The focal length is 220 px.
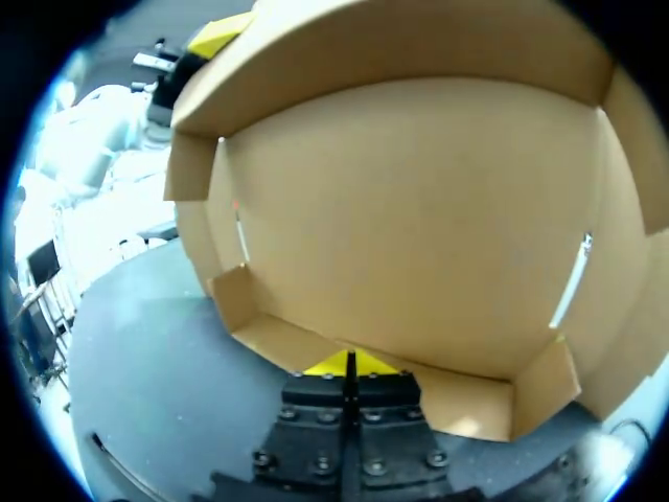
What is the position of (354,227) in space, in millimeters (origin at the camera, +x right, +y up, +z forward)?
(3, 19, 100)

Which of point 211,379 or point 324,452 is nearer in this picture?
point 324,452

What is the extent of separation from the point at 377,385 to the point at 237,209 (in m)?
0.140

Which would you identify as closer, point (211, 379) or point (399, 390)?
point (399, 390)

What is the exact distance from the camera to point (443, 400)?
0.089 m

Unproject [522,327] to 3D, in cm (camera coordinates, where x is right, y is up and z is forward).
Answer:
(8.1, -2.8, 7.6)

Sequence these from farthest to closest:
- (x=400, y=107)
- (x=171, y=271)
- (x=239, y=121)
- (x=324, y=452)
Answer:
(x=171, y=271) > (x=239, y=121) > (x=400, y=107) > (x=324, y=452)

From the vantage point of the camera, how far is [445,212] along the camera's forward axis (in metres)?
0.078

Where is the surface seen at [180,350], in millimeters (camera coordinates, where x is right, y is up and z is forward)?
(-126, -62, 119)

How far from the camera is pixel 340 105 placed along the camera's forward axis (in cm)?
7.8

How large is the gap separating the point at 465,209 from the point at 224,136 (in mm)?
150

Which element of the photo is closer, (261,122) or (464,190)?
(464,190)

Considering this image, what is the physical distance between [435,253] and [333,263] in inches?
2.06

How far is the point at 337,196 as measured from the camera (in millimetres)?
98

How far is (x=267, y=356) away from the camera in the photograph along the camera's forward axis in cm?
12.4

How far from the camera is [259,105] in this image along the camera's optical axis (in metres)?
0.078

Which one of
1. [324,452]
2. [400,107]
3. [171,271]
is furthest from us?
[171,271]

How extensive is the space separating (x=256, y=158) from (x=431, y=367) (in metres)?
0.160

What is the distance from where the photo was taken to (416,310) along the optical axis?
0.102 m

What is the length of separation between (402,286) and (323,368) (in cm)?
5.3

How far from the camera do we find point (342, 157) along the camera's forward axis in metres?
0.089

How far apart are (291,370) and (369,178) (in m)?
0.109

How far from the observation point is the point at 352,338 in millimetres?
132
